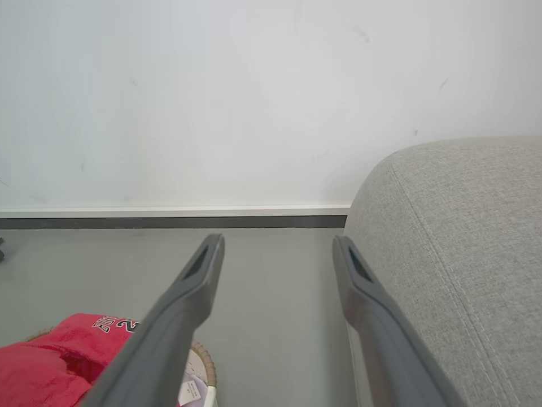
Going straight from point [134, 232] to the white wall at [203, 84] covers 0.45 m.
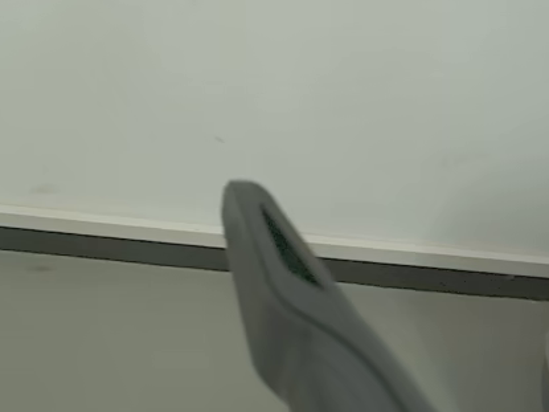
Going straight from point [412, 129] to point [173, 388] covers 0.40 m.
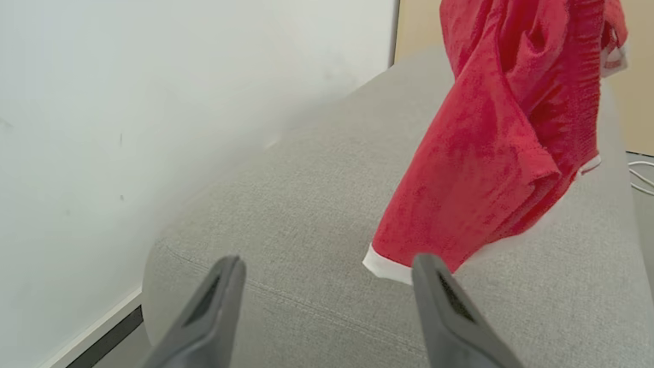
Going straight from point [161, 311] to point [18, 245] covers 0.25 m.
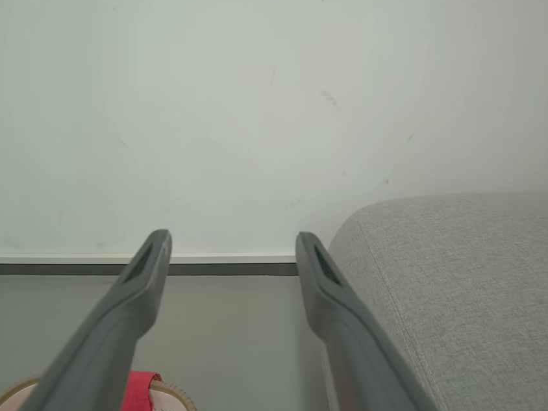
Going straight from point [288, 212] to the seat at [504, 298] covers 0.49 m.
